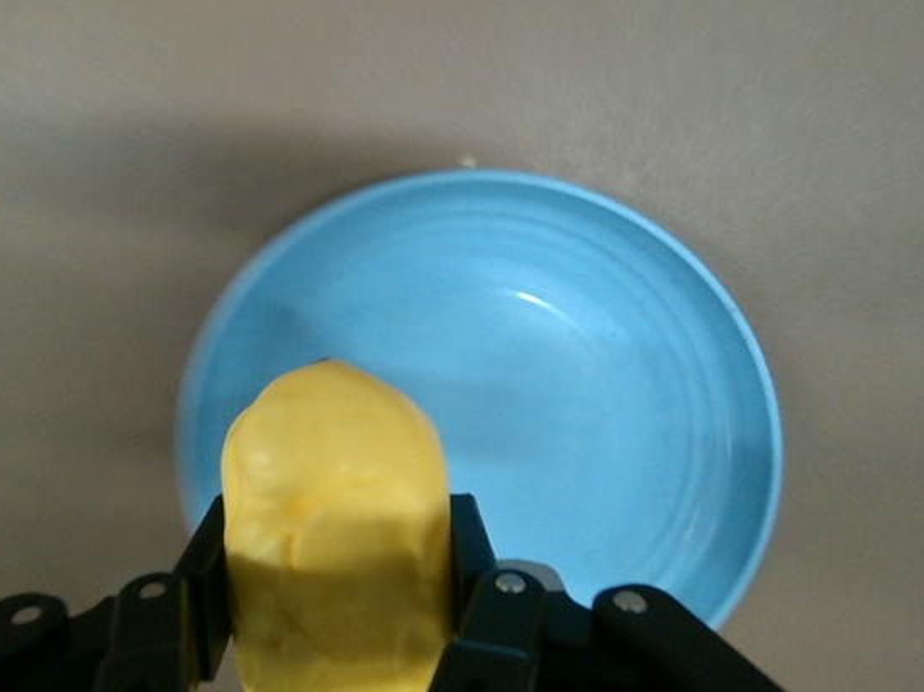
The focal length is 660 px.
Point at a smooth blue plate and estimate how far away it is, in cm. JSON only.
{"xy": [585, 370], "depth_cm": 22.9}
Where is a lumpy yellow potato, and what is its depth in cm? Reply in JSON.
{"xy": [334, 463], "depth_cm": 13.2}
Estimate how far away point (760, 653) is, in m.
0.25
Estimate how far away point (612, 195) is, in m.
0.22
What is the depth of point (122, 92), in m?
0.23
